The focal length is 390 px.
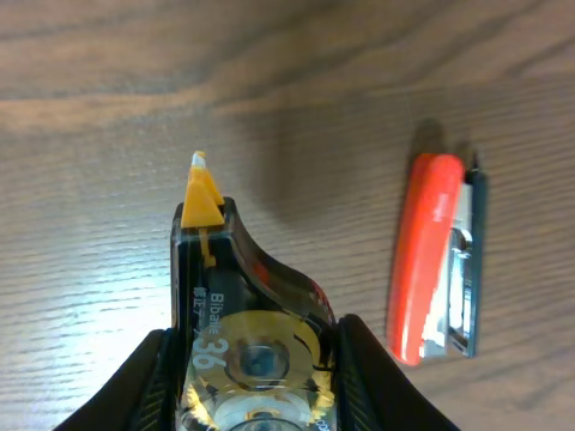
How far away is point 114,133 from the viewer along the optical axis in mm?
182

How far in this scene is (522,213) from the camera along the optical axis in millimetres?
213

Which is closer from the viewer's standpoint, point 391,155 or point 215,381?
point 215,381

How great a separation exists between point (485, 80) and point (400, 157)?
0.181ft

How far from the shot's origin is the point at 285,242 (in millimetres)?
201

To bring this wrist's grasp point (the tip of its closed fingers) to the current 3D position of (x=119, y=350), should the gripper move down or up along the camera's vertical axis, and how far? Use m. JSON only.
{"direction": "down", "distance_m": 0.037}

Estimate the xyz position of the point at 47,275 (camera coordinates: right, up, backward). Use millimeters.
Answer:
(-124, -31, -188)

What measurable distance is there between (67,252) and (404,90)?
187 mm

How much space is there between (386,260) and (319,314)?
0.134m

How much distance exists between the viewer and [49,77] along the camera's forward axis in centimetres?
17.5

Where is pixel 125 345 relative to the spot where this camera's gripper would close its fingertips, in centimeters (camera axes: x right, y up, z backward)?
(-7.6, -3.5, -10.4)

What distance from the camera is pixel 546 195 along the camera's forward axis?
0.213 metres

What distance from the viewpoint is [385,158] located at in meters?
0.200

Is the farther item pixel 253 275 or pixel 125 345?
pixel 125 345

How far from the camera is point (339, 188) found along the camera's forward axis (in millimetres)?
200

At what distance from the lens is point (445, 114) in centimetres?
20.0

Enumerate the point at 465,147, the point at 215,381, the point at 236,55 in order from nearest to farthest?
the point at 215,381 < the point at 236,55 < the point at 465,147

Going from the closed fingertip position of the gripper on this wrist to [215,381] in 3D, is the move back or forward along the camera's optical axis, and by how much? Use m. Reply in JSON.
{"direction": "back", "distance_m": 0.019}

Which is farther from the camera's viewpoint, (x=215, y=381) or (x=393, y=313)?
(x=393, y=313)

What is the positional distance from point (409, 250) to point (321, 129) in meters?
0.072

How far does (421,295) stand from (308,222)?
0.210ft

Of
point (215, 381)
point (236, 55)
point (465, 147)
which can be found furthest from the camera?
point (465, 147)

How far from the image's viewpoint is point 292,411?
77mm

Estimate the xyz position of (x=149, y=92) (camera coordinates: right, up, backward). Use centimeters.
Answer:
(-6.7, 5.9, -18.1)

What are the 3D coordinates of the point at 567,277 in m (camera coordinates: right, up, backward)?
(0.148, -0.033, -0.222)

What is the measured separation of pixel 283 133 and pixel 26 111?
0.412 ft

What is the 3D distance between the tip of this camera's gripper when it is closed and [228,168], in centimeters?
11.5
